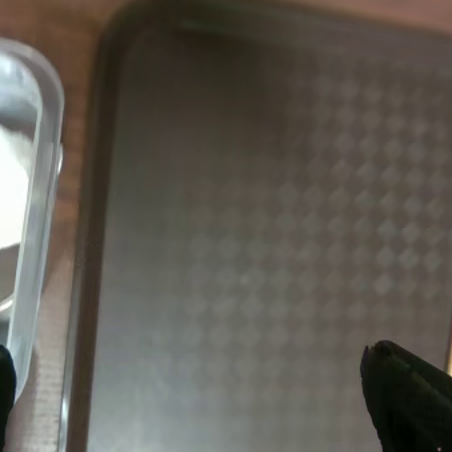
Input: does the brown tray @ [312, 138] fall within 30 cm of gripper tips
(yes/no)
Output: yes
